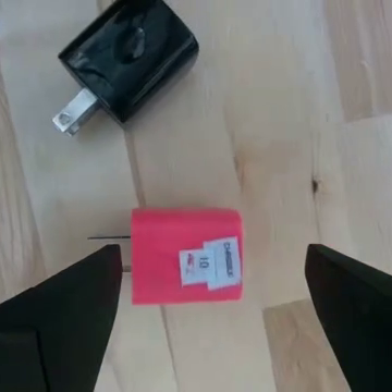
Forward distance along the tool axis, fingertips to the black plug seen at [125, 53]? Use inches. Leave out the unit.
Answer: 1.1
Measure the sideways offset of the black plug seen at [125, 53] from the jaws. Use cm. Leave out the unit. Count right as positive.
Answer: -3.0
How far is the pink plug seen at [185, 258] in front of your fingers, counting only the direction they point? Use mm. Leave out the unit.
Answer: 9
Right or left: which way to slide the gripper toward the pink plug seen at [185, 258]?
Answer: left
